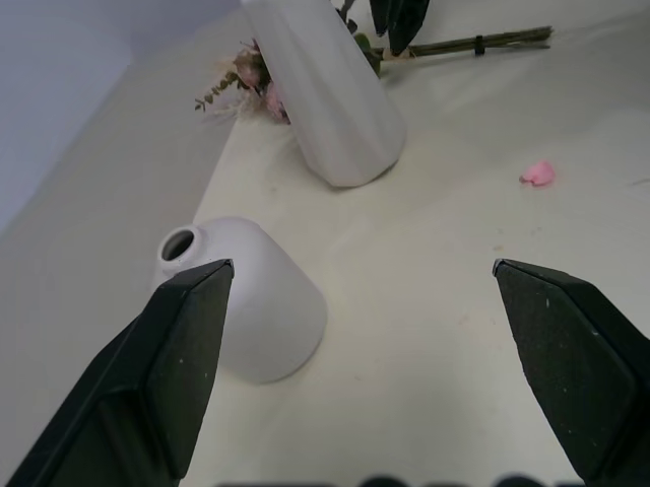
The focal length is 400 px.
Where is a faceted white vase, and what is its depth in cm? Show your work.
Location: (350, 131)
Edges: (282, 100), (369, 65)
Span in pixels = √((369 − 282)² + (100 − 65)²) = 94 px
Physical span ≈ 6.3 cm
Distance = focal length × physical span ÷ span in pixels = 400 × 6.3 ÷ 94 = 26.8 cm
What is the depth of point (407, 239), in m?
0.262
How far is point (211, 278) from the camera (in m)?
0.089
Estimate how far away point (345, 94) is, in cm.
25.9
